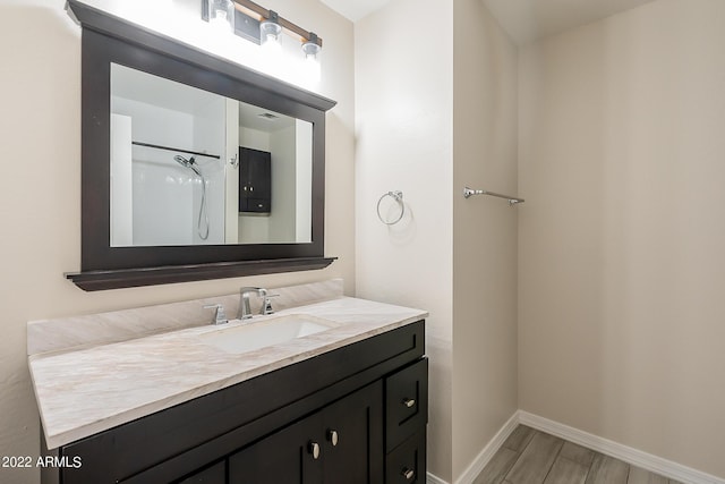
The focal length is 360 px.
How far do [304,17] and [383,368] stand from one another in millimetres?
1663

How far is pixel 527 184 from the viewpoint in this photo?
2225 millimetres

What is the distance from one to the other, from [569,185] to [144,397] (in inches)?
87.9

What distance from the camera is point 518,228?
226 cm

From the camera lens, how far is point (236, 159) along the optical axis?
150 cm

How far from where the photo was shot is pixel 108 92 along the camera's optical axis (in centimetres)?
113

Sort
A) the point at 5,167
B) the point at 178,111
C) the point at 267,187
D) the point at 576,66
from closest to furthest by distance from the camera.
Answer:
1. the point at 5,167
2. the point at 178,111
3. the point at 267,187
4. the point at 576,66

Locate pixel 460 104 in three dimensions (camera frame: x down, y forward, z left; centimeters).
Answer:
(-63, 164, -45)

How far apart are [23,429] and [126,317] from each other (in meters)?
0.37

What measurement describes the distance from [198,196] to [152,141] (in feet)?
0.79

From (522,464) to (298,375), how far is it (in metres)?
1.56

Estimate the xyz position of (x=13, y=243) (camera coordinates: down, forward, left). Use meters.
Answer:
(0.00, 0.99, 0.97)

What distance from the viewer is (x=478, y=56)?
1.79 metres

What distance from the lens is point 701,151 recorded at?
168cm

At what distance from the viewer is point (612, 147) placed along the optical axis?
6.35 ft

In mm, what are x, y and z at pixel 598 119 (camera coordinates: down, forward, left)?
(-678, 1972, -1309)

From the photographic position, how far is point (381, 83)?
1.86 m

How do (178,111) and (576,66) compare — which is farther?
(576,66)

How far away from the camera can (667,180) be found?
69.8 inches

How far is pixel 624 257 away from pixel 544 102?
1007 millimetres

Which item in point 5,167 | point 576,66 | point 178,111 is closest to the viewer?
point 5,167

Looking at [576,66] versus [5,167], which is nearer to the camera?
[5,167]

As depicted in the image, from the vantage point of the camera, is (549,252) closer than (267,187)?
No
